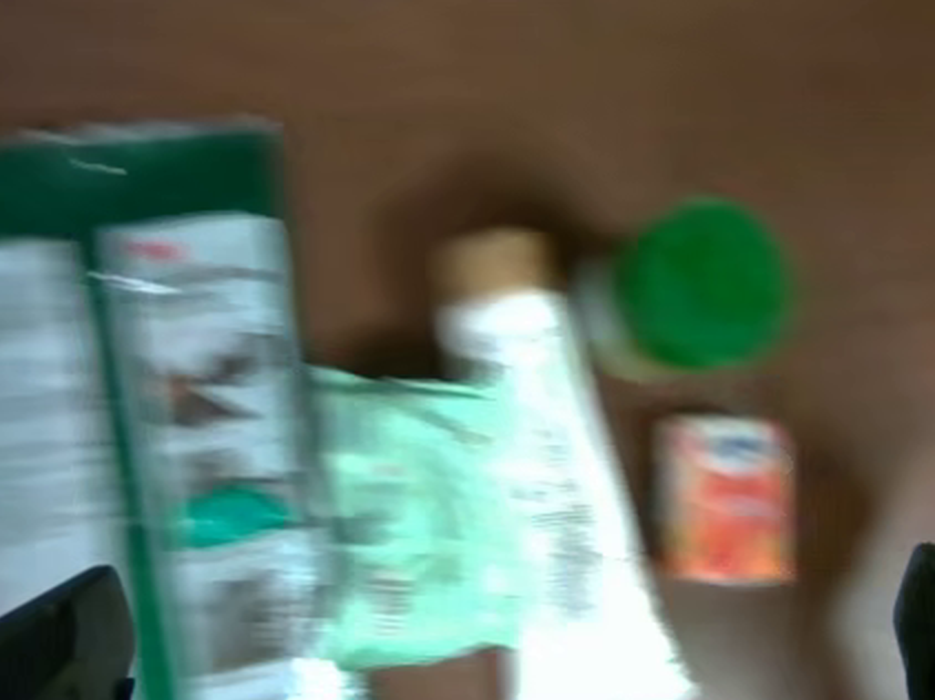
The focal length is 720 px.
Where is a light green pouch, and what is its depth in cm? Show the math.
Position in the image: (411, 433)
Endpoints: (412, 382), (424, 663)
Span in the image = √((424 − 412)² + (663 − 382)²) = 281 px
True span ≈ 11.5 cm
Distance = focal length × true span ÷ span in the image = 720 × 11.5 ÷ 281 = 29.5 cm
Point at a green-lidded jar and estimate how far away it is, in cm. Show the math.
Position in the image: (685, 302)
Endpoints: (585, 324), (782, 258)
Span in the image = √((782 − 585)² + (324 − 258)²) = 208 px
True span ≈ 8.4 cm
Distance = focal length × true span ÷ span in the image = 720 × 8.4 ÷ 208 = 29.1 cm
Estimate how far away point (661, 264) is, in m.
0.276
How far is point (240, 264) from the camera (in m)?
0.304
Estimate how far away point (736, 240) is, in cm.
28.6
